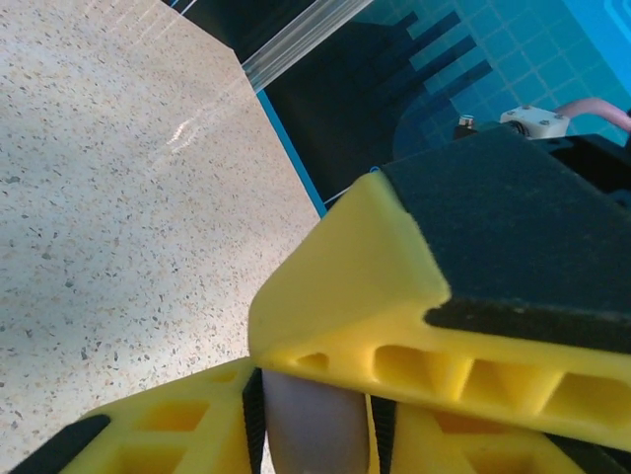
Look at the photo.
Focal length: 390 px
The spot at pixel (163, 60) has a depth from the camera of 39.3 cm.
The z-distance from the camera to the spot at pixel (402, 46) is 57.1 cm.
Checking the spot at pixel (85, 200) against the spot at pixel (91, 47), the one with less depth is the spot at pixel (85, 200).
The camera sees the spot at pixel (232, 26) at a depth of 55.7 cm.
